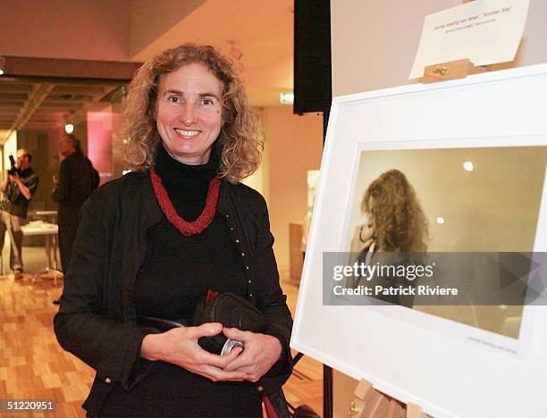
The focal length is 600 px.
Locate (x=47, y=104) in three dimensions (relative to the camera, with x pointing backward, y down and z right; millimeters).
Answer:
(-7488, -1300, -2794)

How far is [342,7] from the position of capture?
7.16 feet

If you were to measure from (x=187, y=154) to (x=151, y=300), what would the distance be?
0.38 meters

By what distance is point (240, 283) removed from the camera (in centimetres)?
156

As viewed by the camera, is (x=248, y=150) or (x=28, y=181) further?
(x=28, y=181)

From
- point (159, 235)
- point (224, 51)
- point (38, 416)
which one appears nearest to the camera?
point (159, 235)

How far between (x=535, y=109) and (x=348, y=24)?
4.56 ft

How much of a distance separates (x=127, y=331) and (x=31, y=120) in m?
6.88

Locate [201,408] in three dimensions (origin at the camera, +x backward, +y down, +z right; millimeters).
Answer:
(-1481, 489, -176)

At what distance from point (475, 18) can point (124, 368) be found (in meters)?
1.02

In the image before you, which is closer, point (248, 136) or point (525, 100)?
point (525, 100)

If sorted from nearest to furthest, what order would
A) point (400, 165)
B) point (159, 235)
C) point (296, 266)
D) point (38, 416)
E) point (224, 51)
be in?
point (400, 165), point (159, 235), point (38, 416), point (224, 51), point (296, 266)

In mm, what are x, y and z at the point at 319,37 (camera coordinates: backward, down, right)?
(-2455, -695, 187)

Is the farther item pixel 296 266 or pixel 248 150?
pixel 296 266

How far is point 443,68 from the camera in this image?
1.06m

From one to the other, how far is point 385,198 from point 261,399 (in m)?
0.76

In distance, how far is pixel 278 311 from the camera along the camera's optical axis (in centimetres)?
161

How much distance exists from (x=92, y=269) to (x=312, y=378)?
3.14 meters

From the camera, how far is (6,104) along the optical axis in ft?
23.9

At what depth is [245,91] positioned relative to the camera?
5.52 feet

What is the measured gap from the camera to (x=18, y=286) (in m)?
7.51

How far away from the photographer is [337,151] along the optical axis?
1248mm

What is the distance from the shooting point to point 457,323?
94cm
